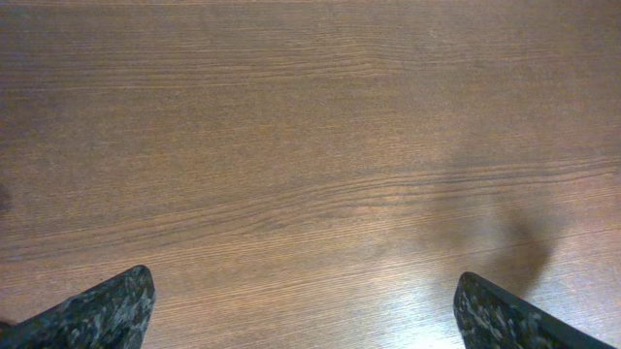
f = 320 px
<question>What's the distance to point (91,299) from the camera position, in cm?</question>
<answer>7.0 centimetres.</answer>
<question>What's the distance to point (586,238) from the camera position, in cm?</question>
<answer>41.3 centimetres.</answer>
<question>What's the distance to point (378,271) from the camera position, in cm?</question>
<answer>35.6 centimetres.</answer>
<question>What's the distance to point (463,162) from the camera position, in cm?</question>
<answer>40.0 centimetres.</answer>
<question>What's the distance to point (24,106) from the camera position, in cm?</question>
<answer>32.1 centimetres.</answer>
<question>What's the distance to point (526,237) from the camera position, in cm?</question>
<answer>39.7 centimetres.</answer>
